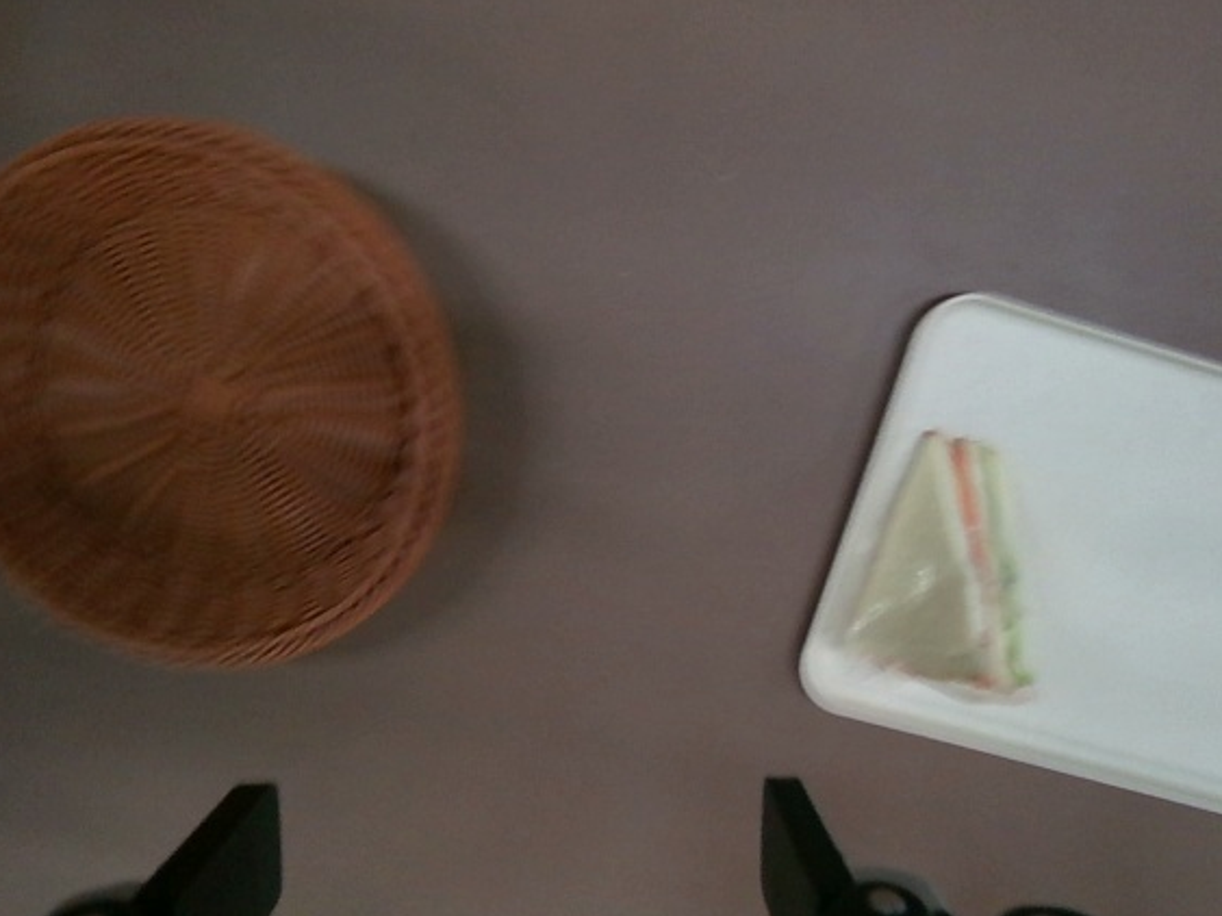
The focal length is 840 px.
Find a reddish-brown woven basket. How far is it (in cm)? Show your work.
Pixel: (202, 391)
Endpoints: (199, 124), (199, 663)
Span in pixels = 663 - 124 = 539 px
True span ≈ 28.7 cm
Distance = focal length × true span / span in pixels = 840 × 28.7 / 539 = 44.7 cm
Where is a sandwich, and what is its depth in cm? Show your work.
Pixel: (940, 615)
Endpoints: (933, 678), (993, 449)
Span in pixels = √((993 - 933)² + (678 - 449)²) = 237 px
True span ≈ 14.3 cm
Distance = focal length × true span / span in pixels = 840 × 14.3 / 237 = 50.7 cm
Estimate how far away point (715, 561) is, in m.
0.514
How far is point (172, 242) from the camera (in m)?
0.462
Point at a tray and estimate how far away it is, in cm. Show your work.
Pixel: (1166, 469)
Endpoints: (1057, 768), (1166, 348)
Span in pixels = √((1166 - 1057)² + (768 - 348)²) = 434 px
True span ≈ 27.2 cm
Distance = focal length × true span / span in pixels = 840 × 27.2 / 434 = 52.6 cm
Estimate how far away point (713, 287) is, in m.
0.480
